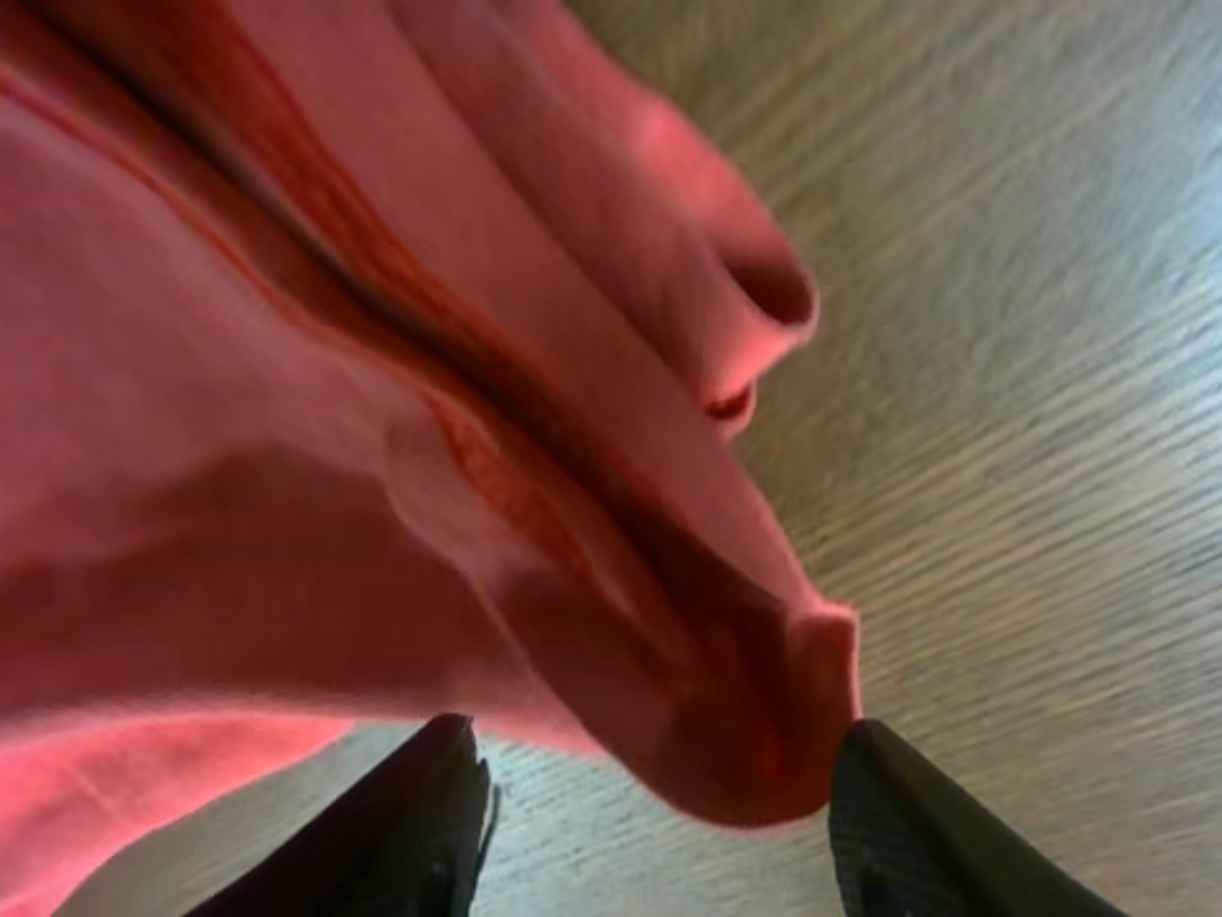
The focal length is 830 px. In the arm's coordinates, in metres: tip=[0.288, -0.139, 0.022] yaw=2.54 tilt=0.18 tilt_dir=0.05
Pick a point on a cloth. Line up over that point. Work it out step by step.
Cloth: at (332, 296)
Going straight down, the gripper lands at: (675, 639)
Offset right in the picture: about -0.041 m
Offset up in the picture: about 0.046 m
Picture right, in the arm's axes = (cos(yaw), sin(yaw)) = (cos(2.54), sin(2.54)) = (-0.824, 0.566)
Picture up, in the arm's axes = (-sin(yaw), cos(yaw)) = (-0.566, -0.824)
Move = offset right * picture right + offset up * picture up = -0.041 * (-0.824, 0.566) + 0.046 * (-0.566, -0.824) = (0.008, -0.061) m
Goal = tip + move = (0.288, -0.139) + (0.008, -0.061) = (0.296, -0.200) m
Distance to move = sqrt(0.008^2 + (-0.061)^2) = 0.062 m
Lined up already (within 0.02 m)? 0.062 >= 0.02, so no
